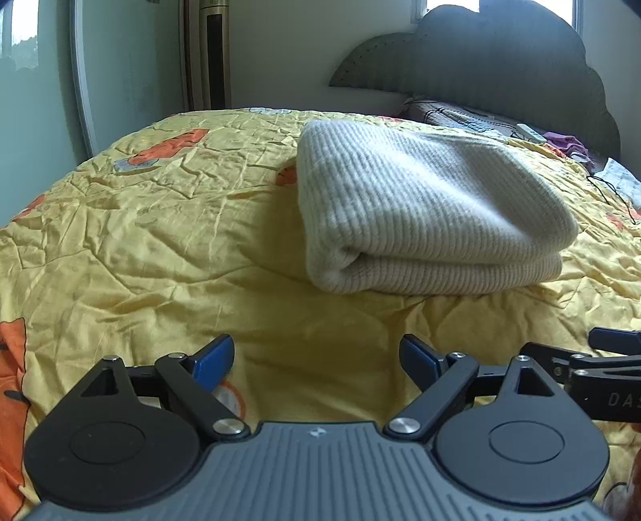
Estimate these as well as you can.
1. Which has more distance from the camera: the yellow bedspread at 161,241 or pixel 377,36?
pixel 377,36
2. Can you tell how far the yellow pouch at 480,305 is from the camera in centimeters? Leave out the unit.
Not visible.
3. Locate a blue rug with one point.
No blue rug in this image.
